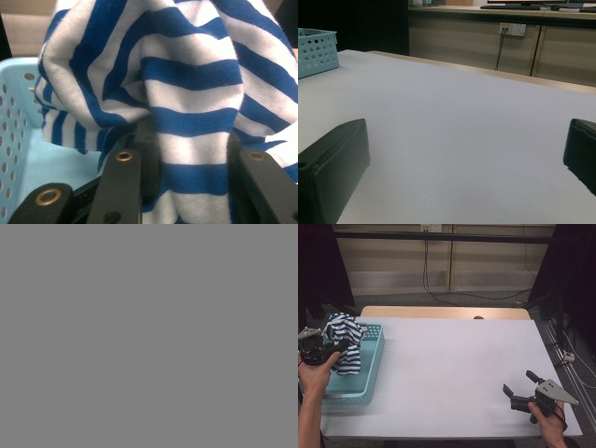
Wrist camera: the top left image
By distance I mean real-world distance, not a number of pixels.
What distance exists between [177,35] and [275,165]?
5.5 centimetres

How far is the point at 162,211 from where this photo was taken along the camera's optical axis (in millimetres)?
79

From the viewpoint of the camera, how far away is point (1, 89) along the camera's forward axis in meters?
0.18

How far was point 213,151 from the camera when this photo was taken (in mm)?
74

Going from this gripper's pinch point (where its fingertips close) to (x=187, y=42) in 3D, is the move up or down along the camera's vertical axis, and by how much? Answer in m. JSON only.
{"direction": "up", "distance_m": 0.032}

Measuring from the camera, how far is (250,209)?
64 millimetres

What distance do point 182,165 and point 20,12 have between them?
1.44 meters

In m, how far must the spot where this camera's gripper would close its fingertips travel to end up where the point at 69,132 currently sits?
0.06

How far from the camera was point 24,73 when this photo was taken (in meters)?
0.20

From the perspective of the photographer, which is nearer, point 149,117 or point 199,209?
point 199,209

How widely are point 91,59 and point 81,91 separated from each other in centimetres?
1.3

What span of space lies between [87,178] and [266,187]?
0.632ft

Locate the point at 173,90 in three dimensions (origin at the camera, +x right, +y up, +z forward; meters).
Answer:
(0.010, 0.009, 0.080)

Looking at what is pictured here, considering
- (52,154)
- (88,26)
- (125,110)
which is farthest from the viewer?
(52,154)

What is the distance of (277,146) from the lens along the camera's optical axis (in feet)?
0.29

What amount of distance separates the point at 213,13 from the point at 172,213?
79 millimetres

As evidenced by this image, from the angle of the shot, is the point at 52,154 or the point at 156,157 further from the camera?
the point at 52,154

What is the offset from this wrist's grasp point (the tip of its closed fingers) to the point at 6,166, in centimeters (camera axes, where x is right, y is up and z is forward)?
(-13.8, -4.0, 6.7)

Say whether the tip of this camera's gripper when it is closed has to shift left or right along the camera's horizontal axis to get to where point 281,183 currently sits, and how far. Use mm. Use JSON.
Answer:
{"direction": "right", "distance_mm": 23}

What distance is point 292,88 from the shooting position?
0.08 metres

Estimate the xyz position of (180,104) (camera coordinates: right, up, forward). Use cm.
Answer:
(1.2, 0.3, 7.9)

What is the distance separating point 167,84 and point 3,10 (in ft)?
4.71

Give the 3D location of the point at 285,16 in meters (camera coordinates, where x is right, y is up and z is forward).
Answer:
(0.851, 0.596, 1.206)

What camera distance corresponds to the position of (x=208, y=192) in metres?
0.07

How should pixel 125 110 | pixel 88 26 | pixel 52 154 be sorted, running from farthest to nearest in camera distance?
pixel 52 154
pixel 125 110
pixel 88 26

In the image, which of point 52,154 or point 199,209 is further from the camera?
point 52,154

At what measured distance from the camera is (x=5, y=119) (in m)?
0.18
